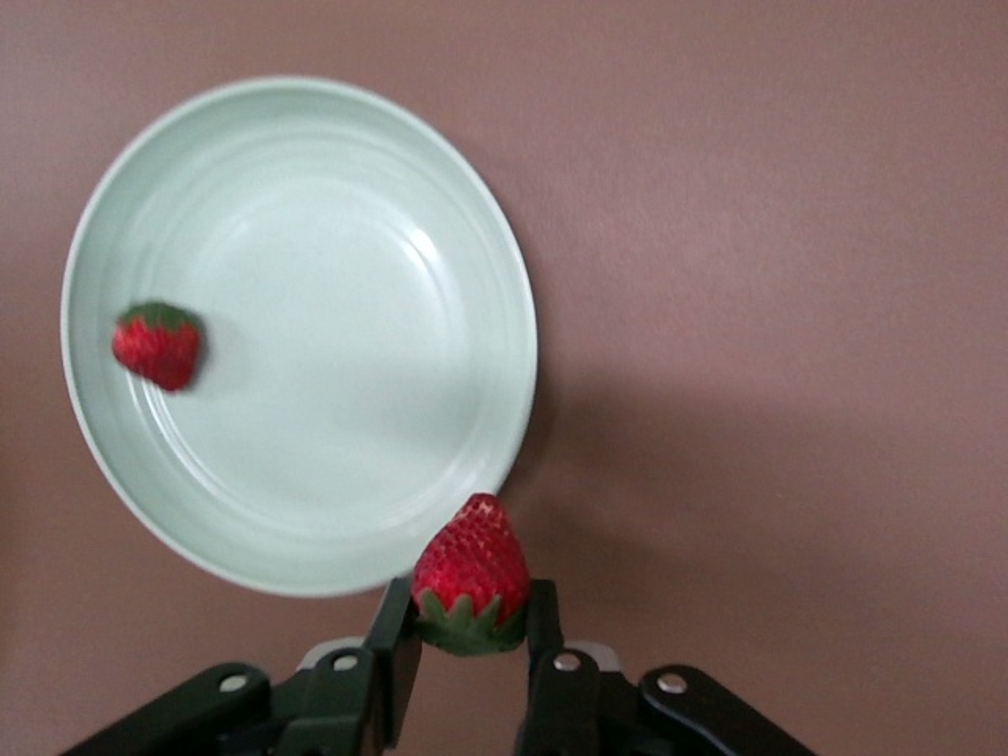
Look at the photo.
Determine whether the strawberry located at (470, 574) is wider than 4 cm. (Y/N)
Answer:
N
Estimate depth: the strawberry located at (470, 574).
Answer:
5.5 in
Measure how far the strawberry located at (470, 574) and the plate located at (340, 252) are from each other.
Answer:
6.1 in
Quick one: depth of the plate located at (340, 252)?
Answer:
9.7 in
